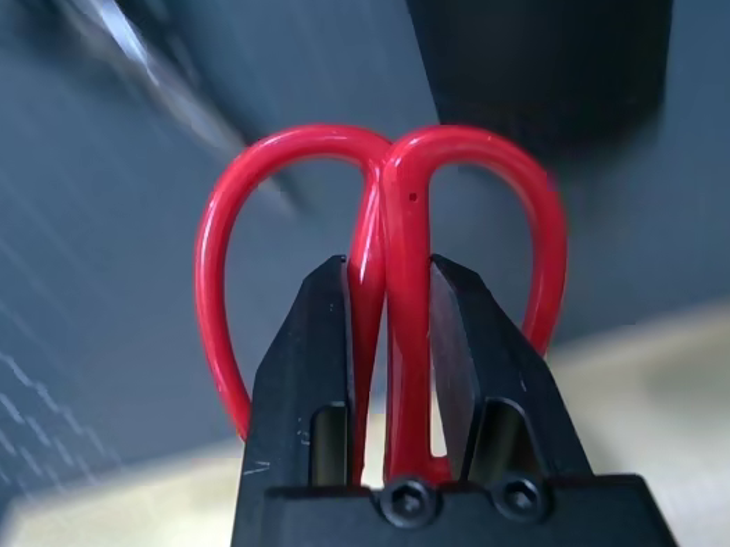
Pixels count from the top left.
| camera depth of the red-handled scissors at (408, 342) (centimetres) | 12 |
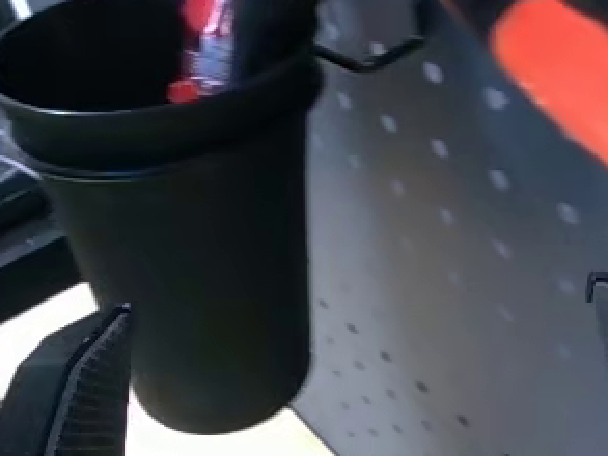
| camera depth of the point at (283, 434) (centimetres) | 51 |
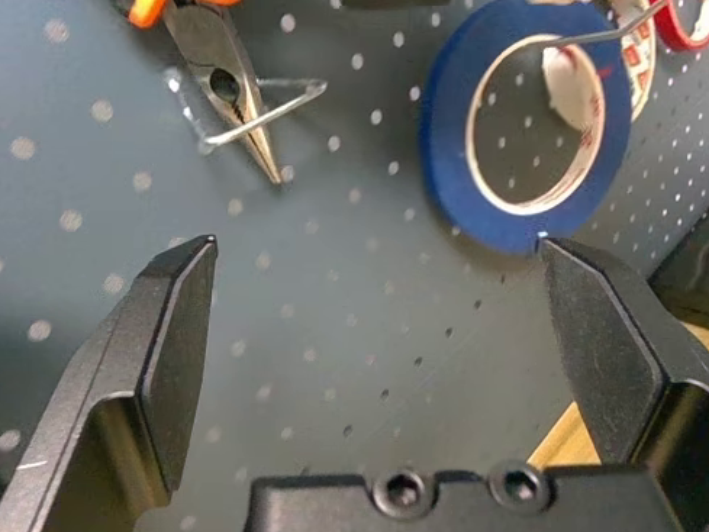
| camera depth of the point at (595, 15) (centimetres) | 31 |
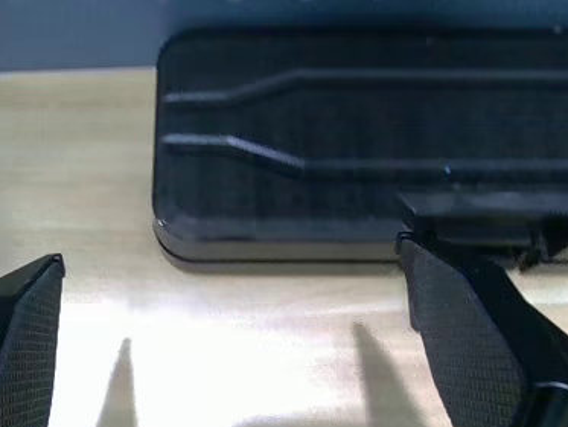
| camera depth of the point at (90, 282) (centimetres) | 21 |
